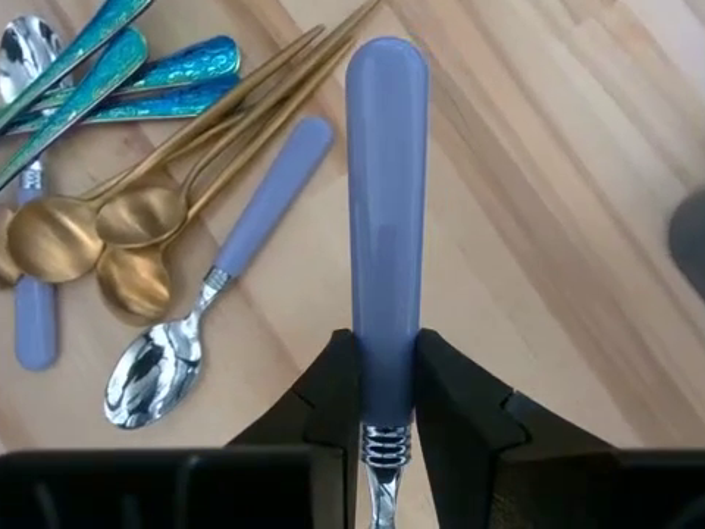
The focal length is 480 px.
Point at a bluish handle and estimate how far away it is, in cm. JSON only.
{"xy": [388, 72], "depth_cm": 9.5}
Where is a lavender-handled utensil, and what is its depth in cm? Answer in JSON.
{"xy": [156, 372], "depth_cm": 21.0}
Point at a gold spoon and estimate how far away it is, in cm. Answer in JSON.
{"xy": [55, 244], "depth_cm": 21.0}
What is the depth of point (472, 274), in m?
0.222
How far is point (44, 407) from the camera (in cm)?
22.4
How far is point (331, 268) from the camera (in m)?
0.225
